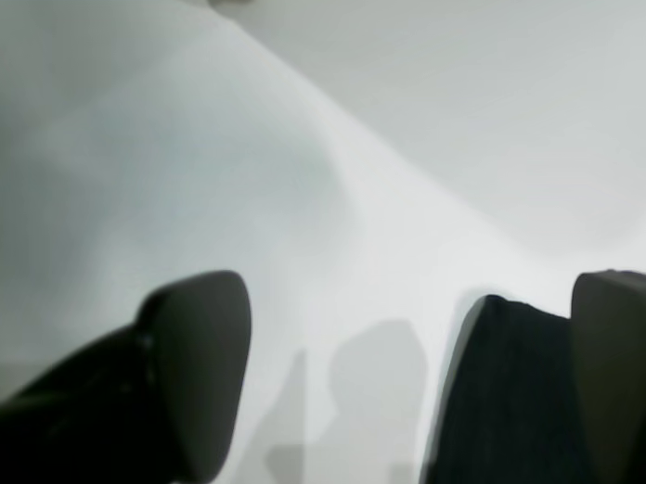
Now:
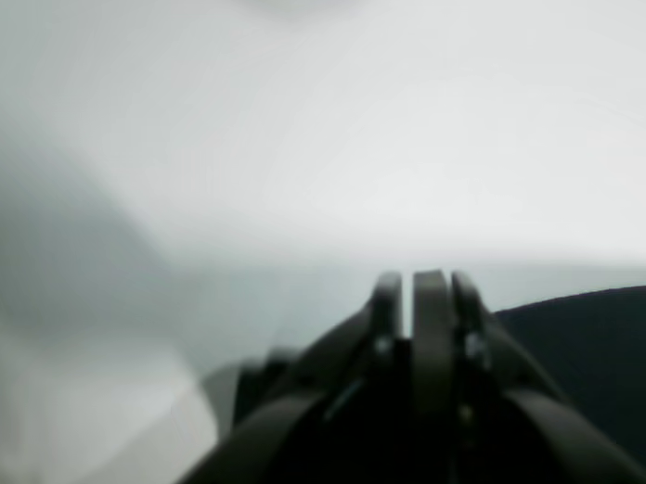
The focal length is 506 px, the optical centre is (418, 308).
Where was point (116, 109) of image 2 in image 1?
[355, 315]
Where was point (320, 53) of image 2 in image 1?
[566, 280]
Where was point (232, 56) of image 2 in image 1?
[478, 273]
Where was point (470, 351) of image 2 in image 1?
on the gripper
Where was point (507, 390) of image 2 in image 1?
on the gripper
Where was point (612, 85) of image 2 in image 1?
out of view
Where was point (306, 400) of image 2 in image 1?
on the gripper
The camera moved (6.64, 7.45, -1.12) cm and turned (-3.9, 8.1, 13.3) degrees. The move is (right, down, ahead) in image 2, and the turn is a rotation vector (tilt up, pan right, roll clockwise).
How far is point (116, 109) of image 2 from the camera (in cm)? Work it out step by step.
Match in image 1: (355, 315)
Lens distortion: small
Corrected for the turn = (355, 315) rotated by (3.9, -8.1, -13.3) degrees = (281, 304)
Parallax in y = 304 - 109 = 195 px
Pixels from centre = 304 - 308 = -4 px
Depth = (focal length * move down - pixels from centre * move ahead) / parallax = (506 * 7.45 - (-4) * (-1.12)) / 195 = (3769.7 - 4.48) / 195 = 3765.22 / 195 = 19.3 cm
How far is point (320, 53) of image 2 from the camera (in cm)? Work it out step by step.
Match in image 1: (566, 280)
Lens distortion: small
Corrected for the turn = (566, 280) rotated by (3.9, -8.1, -13.3) degrees = (478, 222)
Parallax in y = 222 - 53 = 169 px
Pixels from centre = 222 - 308 = -86 px
Depth = (focal length * move down - pixels from centre * move ahead) / parallax = (506 * 7.45 - (-86) * (-1.12)) / 169 = (3769.7 - 96.32) / 169 = 3673.38 / 169 = 21.7 cm
